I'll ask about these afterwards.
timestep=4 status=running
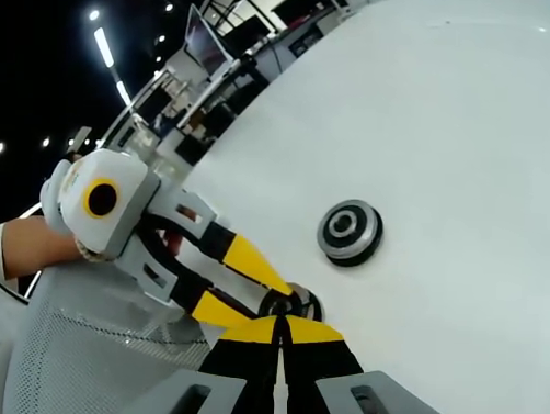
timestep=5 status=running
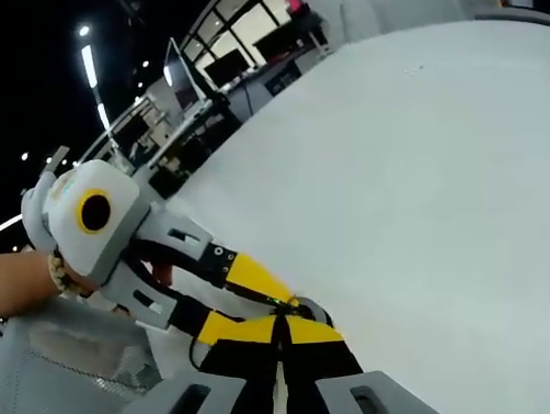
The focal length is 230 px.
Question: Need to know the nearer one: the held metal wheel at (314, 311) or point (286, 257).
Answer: Should be the held metal wheel at (314, 311).

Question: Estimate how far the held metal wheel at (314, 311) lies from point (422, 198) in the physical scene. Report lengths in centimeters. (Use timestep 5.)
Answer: About 11.9 cm, straight-line.

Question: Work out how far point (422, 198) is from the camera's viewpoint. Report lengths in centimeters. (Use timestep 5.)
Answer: Its depth is about 15.6 cm.

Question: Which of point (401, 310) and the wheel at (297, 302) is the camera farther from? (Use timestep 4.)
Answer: The wheel at (297, 302), by depth.

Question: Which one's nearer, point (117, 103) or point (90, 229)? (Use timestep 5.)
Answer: Point (90, 229) is closer to the camera.

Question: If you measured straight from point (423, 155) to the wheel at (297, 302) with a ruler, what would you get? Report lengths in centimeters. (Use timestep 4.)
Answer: I'd say 14.3 cm.

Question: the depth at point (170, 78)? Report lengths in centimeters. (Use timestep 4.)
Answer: Depth: 435.2 cm.

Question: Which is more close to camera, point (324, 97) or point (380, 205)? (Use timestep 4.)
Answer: The nearer one is point (380, 205).

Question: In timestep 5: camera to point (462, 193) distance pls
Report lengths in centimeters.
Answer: Roughly 13.4 cm.

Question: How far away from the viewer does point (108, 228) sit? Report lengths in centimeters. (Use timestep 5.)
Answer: It's 11.3 cm away.

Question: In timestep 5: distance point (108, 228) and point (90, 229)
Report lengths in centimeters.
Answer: roughly 1.2 cm

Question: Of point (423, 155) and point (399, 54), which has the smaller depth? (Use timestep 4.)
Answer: Point (423, 155) is closest.

